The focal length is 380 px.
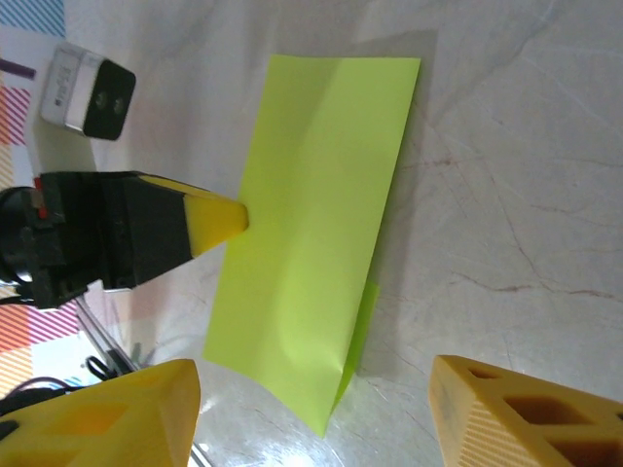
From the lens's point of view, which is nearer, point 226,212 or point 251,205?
point 226,212

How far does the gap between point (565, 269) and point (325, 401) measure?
5.37 inches

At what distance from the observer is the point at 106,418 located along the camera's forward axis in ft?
0.238

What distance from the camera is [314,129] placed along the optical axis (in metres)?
0.205

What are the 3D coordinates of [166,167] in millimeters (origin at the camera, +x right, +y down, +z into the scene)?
(-128, -61, 347)

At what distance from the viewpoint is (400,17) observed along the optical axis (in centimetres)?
16.1

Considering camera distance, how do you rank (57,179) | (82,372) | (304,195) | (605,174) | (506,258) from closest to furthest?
1. (605,174)
2. (506,258)
3. (57,179)
4. (304,195)
5. (82,372)

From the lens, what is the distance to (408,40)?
0.159 meters

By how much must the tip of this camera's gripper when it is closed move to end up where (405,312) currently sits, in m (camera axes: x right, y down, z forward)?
(0.044, 0.001, 0.082)

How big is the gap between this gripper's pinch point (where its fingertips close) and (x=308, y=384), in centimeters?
13.4

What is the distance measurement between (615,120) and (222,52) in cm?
23.0

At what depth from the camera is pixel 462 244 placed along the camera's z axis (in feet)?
0.497

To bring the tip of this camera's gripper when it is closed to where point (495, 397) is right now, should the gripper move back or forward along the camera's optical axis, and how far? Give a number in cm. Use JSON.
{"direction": "back", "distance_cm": 2.4}

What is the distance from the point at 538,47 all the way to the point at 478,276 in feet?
0.271

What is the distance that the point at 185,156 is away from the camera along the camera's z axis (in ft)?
1.046

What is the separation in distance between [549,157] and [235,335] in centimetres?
21.0

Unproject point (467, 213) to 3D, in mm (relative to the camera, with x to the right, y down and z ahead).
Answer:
(63, -8, 149)

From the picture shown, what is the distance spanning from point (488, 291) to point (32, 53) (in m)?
0.729

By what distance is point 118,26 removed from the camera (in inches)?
15.82

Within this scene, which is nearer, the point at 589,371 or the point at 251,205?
the point at 589,371

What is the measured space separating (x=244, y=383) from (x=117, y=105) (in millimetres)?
209

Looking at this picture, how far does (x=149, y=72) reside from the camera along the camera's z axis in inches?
13.97

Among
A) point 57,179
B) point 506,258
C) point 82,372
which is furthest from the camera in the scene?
point 82,372

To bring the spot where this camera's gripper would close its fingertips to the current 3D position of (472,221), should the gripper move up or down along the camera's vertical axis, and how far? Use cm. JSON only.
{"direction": "up", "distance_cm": 4.0}

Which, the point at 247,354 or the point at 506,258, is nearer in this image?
the point at 506,258

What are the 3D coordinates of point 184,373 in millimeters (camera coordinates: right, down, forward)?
(-27, 31, 85)

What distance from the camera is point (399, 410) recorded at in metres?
0.183
